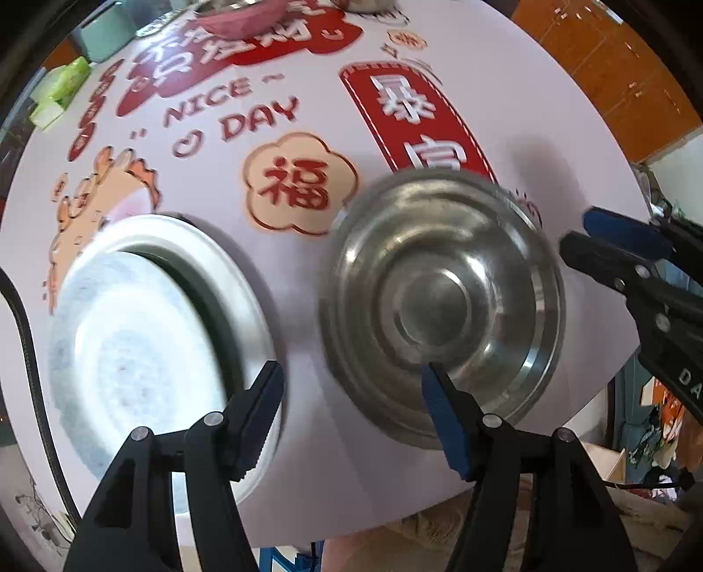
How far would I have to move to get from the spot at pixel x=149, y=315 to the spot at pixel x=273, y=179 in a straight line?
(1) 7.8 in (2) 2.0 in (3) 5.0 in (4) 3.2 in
(3)

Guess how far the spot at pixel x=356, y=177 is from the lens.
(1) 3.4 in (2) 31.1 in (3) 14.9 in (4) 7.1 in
(4)

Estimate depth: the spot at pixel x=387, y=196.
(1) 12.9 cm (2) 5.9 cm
(1)

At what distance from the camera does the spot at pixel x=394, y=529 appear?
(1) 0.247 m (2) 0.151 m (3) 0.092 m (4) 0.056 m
(2)

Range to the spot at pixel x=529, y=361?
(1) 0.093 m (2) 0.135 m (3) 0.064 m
(2)

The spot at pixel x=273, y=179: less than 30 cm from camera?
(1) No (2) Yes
(2)

